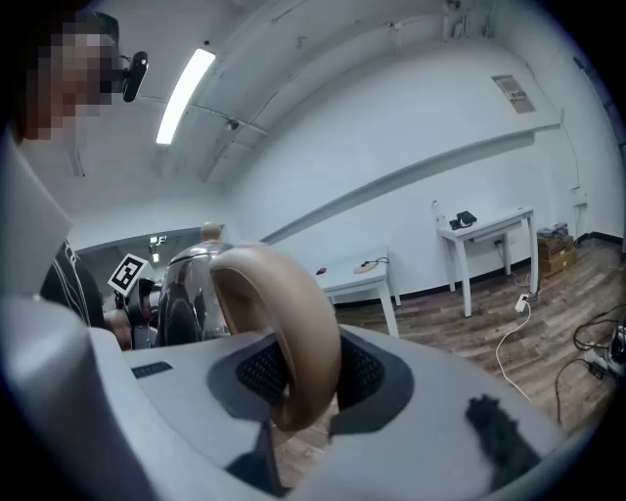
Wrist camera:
| the point at (388, 208) z-depth | 5.0 feet |
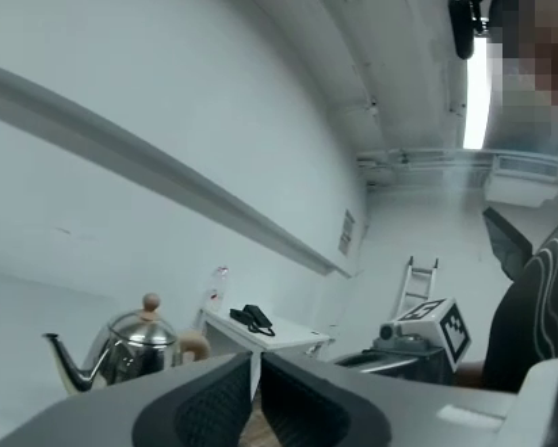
| the point at (347, 244) z-depth | 9.2 feet |
